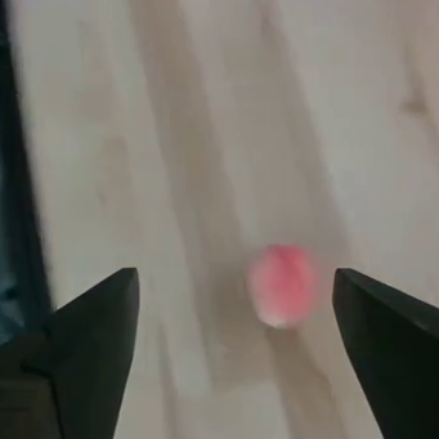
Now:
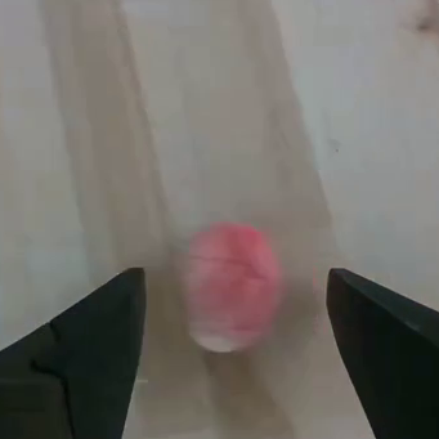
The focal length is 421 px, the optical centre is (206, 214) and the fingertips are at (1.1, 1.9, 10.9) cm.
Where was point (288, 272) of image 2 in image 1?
[320, 275]
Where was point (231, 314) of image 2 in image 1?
[282, 301]
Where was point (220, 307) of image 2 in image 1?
[275, 296]
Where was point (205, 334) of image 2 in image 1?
[266, 315]
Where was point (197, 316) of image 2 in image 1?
[260, 303]
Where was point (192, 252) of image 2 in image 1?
[255, 263]
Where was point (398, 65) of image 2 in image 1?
[395, 136]
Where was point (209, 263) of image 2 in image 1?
[266, 270]
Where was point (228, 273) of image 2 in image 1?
[279, 276]
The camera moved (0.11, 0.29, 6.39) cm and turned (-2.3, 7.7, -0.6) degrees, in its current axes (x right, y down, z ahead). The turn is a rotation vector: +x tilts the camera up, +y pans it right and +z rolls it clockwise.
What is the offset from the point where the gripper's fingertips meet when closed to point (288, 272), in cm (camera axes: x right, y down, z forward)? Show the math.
In image 1: (320, 275)
Lens distortion: small
With the camera's turn undone = (320, 275) rotated by (2.3, -7.7, 0.6) degrees = (260, 257)
Parallax in x = 260 - 288 = -28 px
Pixels from centre = 260 - 206 = 54 px
Depth = (focal length · move right - pixels from centre · move ahead) / parallax = (421 · 0.11 - 54 · 6.39) / (-28) = (46.31 - 345.06) / (-28) = -298.75 / (-28) = 10.7 cm
Right of the camera = (x - centre x) · depth / focal length = (288 - 206) · 10.7 / 421 = 2.1 cm
Down from the camera = (y - centre y) · depth / focal length = (272 - 214) · 10.7 / 421 = 1.5 cm
From the fingertips = (right, down, depth) - fingertips = (2.1, 1.5, 10.7) - (1.1, 1.9, 10.9) = (1.0, -0.4, -0.2) cm
Between the fingers? yes
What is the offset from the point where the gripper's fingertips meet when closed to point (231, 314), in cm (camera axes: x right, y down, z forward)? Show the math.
In image 1: (282, 301)
Lens distortion: small
With the camera's turn undone = (282, 301) rotated by (2.3, -7.7, 0.6) degrees = (223, 283)
Parallax in y = 283 - 314 = -31 px
Pixels from centre = 283 - 214 = 69 px
Depth = (focal length · move down - pixels from centre · move ahead) / parallax = (421 · 0.29 - 69 · 6.39) / (-31) = (122.09 - 440.91) / (-31) = -318.82 / (-31) = 10.3 cm
Right of the camera = (x - centre x) · depth / focal length = (231 - 206) · 10.3 / 421 = 0.6 cm
Down from the camera = (y - centre y) · depth / focal length = (314 - 214) · 10.3 / 421 = 2.4 cm
From the fingertips = (right, down, depth) - fingertips = (0.6, 2.4, 10.3) - (1.1, 1.9, 10.9) = (-0.5, 0.5, -0.6) cm
Between the fingers? yes
